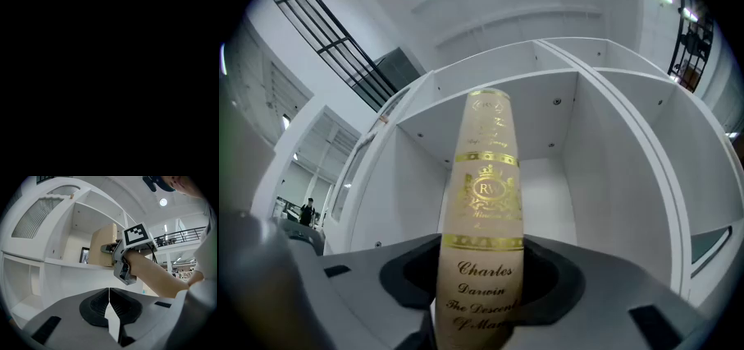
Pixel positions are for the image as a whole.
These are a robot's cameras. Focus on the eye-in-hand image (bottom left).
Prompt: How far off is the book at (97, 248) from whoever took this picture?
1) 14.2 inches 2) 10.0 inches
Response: 2) 10.0 inches

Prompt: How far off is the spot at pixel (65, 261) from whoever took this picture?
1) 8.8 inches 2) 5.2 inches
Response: 2) 5.2 inches

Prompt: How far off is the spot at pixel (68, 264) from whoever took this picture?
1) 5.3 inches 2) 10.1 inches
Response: 1) 5.3 inches

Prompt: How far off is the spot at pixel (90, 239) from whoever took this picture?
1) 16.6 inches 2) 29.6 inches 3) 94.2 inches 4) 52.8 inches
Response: 1) 16.6 inches

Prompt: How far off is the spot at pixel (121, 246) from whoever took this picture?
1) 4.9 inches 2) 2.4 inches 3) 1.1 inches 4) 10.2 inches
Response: 1) 4.9 inches

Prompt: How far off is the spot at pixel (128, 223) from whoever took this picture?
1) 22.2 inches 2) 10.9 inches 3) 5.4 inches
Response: 1) 22.2 inches

